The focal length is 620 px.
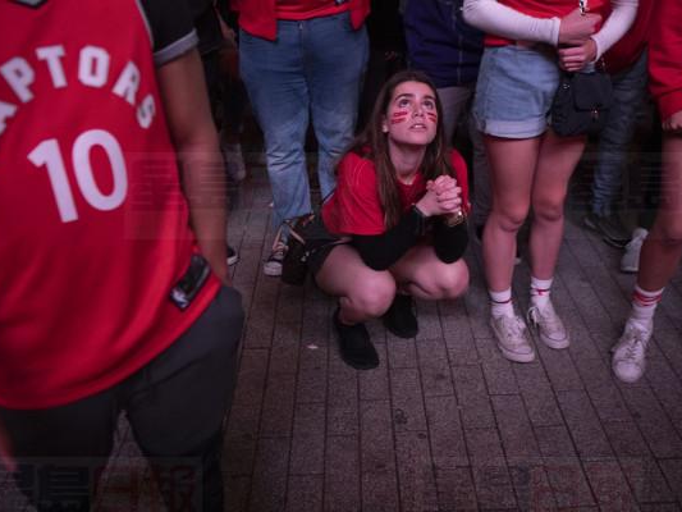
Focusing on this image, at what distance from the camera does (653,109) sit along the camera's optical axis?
11.3ft

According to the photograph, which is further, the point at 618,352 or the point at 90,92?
the point at 618,352

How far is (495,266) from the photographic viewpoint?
239 cm

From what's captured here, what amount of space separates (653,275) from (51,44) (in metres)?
2.08

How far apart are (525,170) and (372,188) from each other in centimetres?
54

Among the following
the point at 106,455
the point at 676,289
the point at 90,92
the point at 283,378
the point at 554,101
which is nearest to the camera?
the point at 90,92

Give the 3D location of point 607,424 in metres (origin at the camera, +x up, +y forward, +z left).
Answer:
(-0.57, 2.10, -0.91)

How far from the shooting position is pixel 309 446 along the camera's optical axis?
6.71ft

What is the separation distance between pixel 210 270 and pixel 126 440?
3.86ft

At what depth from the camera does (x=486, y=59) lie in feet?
6.86

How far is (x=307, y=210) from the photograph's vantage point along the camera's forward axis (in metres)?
3.00

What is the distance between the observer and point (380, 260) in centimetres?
213

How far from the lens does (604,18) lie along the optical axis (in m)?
2.05

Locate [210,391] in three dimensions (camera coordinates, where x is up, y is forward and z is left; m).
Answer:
(-0.25, 1.16, 0.24)

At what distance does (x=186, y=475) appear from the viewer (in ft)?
4.21

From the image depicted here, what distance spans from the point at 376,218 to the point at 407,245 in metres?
0.14

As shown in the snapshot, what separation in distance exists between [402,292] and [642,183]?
1.62 meters

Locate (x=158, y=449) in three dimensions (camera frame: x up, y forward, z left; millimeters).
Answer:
(-366, 1173, 345)

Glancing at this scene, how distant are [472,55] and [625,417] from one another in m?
1.57

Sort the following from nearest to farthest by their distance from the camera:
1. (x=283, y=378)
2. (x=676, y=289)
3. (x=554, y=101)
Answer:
(x=554, y=101) < (x=283, y=378) < (x=676, y=289)

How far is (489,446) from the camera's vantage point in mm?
2017

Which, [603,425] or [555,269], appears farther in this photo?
[555,269]

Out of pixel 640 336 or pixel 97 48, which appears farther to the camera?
pixel 640 336
